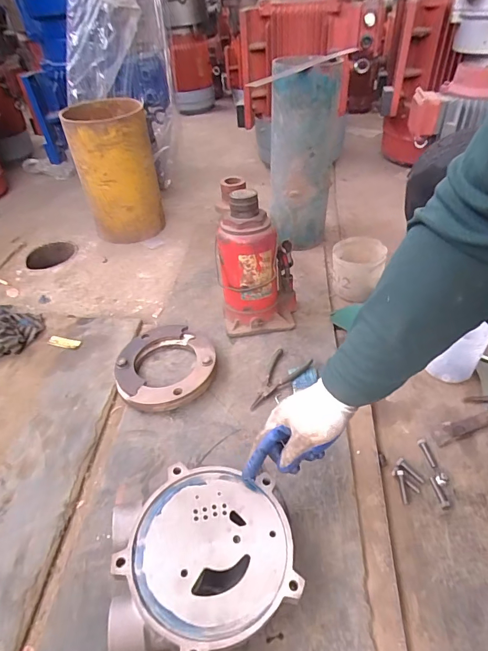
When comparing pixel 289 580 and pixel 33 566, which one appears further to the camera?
pixel 33 566

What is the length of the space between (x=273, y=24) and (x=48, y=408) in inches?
48.49

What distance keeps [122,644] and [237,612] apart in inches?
5.04

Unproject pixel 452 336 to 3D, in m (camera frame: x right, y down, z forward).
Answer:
(0.228, 0.012, 0.424)

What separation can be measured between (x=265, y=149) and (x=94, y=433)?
1.169 meters

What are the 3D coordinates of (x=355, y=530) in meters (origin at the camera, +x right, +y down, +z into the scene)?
(0.152, 0.279, 0.527)

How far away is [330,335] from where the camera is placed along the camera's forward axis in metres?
0.801

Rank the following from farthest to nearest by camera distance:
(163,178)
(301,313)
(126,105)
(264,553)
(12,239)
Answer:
(163,178) → (12,239) → (126,105) → (301,313) → (264,553)

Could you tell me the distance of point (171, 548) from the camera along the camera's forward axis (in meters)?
0.464

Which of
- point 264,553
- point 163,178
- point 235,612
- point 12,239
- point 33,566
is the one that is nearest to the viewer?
point 235,612

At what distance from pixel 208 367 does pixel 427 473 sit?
397 millimetres

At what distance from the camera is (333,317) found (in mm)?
845

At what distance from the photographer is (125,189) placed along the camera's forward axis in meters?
1.061

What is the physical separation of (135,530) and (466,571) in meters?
0.426

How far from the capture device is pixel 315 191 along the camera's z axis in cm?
97.5

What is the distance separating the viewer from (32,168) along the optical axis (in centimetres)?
159.3

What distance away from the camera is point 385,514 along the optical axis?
1.814ft

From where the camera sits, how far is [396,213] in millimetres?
1176

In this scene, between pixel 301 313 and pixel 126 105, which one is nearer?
pixel 301 313

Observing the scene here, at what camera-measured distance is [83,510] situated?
1.896ft

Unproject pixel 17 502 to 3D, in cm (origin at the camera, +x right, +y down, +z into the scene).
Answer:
(-34.6, 27.0, 59.0)

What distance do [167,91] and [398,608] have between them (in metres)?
1.367

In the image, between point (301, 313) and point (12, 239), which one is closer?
point (301, 313)
